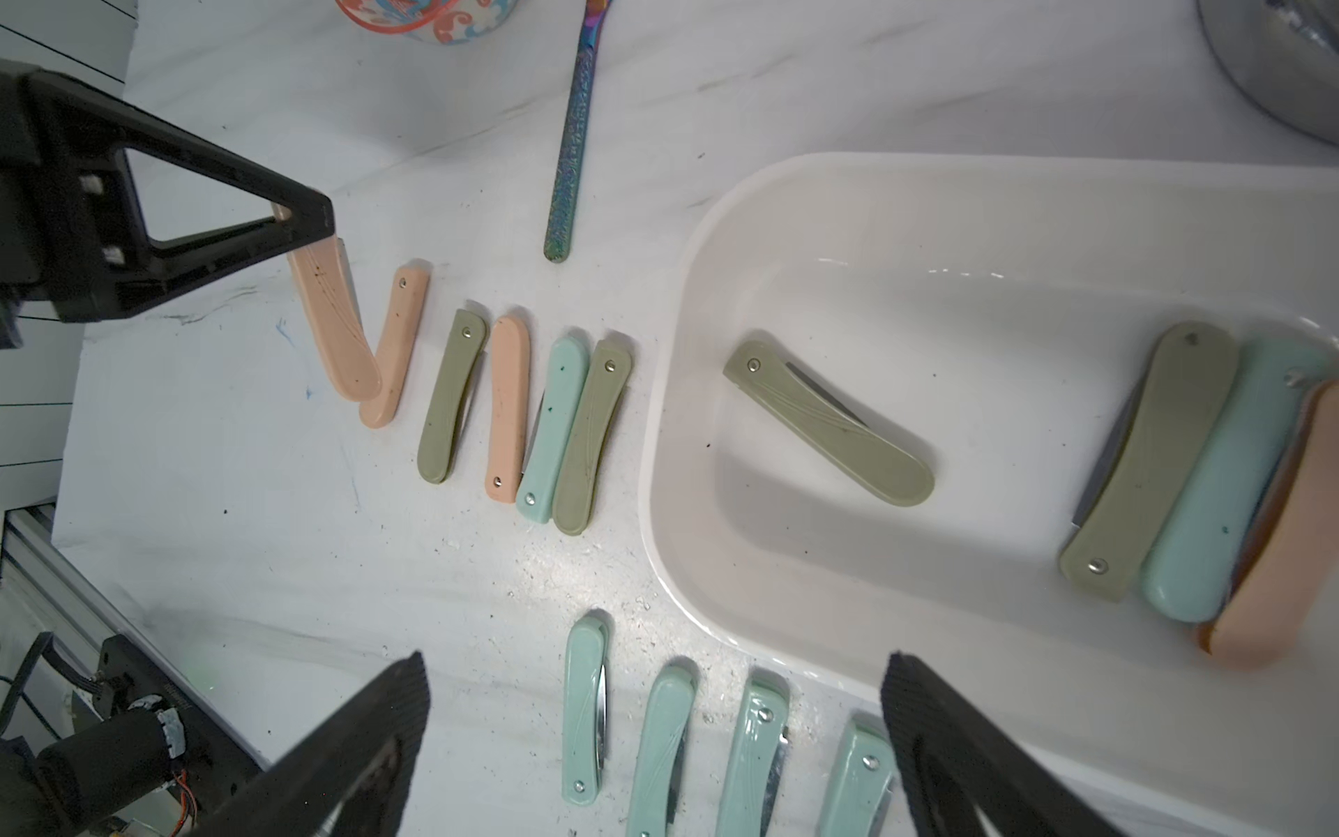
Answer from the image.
(1) Calculate the distance from the loose olive fruit knife at <830, 424> to the peach fruit knife at <333, 326>. Answer in metres. A rough figure will do. Answer in a sentence.
Solution: The distance separating the loose olive fruit knife at <830, 424> and the peach fruit knife at <333, 326> is roughly 0.24 meters.
(2) Distance of the loose olive fruit knife at <830, 424> from the lens (metres)? A rough figure will do. Answer in a sentence.
Solution: As far as I can tell, the loose olive fruit knife at <830, 424> is 0.22 meters from the camera.
(3) I need the width of the loose olive fruit knife at <830, 424>. Answer in metres. A rough figure will do. Answer in a sentence.
Solution: For the loose olive fruit knife at <830, 424>, the width is 0.02 meters.
(4) How far away from the viewer does the peach fruit knife at <333, 326> sit (metres)? A rough figure will do. Answer in a sentence.
Solution: The picture puts the peach fruit knife at <333, 326> at a depth of 0.23 meters.
